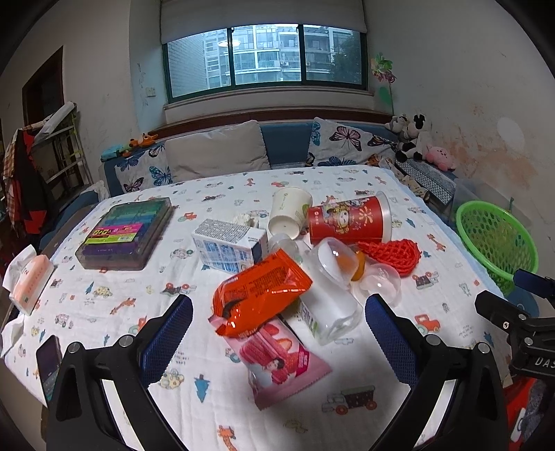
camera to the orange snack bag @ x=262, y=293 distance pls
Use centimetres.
20.9 cm

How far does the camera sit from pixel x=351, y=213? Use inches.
10.9 in

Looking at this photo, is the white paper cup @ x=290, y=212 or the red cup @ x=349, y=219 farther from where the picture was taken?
The white paper cup

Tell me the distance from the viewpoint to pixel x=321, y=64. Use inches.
62.3 in

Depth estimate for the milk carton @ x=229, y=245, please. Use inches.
10.6 in

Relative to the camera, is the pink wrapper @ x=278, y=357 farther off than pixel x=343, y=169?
No

